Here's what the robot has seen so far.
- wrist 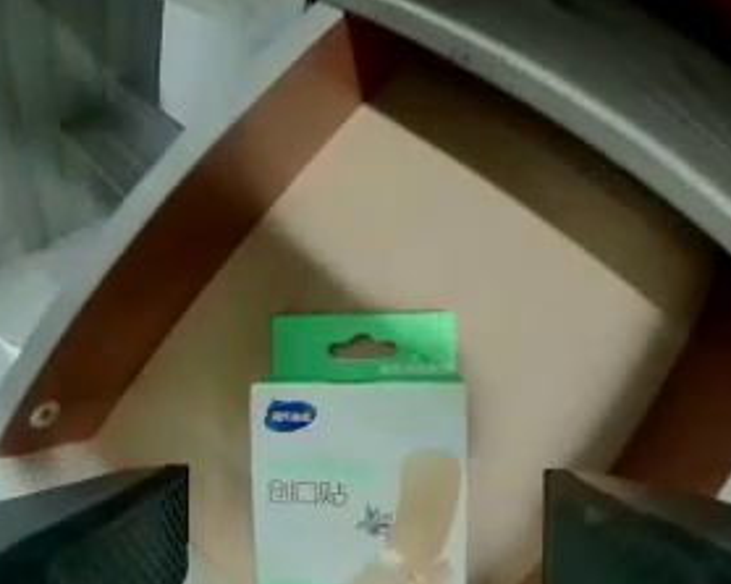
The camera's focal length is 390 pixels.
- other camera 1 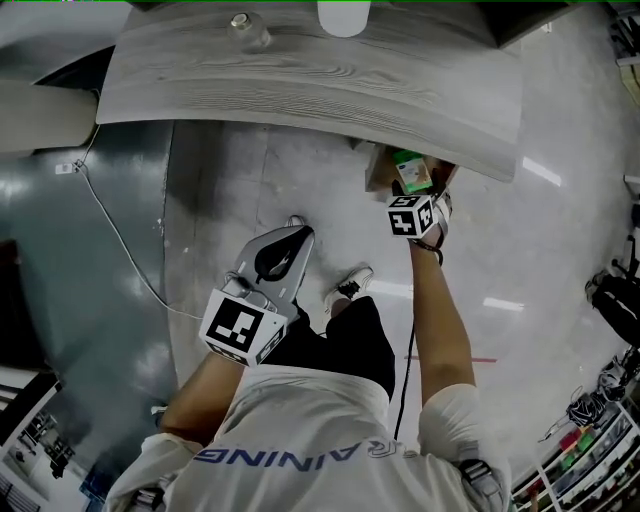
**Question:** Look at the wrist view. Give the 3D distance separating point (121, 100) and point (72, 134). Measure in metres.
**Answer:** 0.109 metres

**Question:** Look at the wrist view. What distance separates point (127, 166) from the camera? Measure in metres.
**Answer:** 0.549 metres

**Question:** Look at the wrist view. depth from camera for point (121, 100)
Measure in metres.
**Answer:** 0.583 metres

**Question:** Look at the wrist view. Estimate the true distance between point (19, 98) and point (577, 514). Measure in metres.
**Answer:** 0.825 metres

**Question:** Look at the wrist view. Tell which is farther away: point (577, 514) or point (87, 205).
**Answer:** point (87, 205)

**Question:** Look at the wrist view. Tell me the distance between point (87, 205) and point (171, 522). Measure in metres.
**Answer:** 0.646 metres

